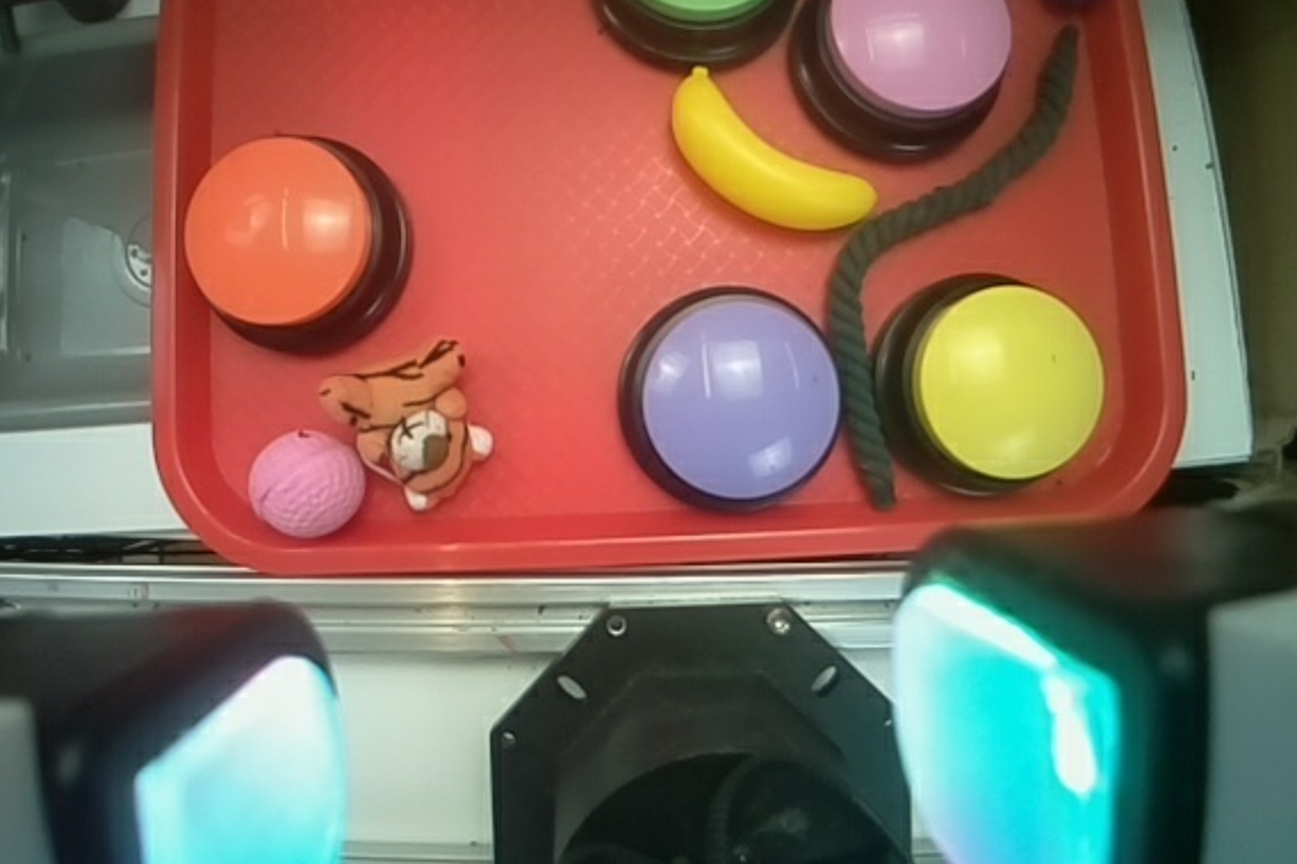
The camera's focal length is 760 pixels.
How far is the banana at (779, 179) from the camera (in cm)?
29.5
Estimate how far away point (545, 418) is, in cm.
29.4
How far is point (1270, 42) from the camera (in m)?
0.276
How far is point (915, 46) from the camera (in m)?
0.271
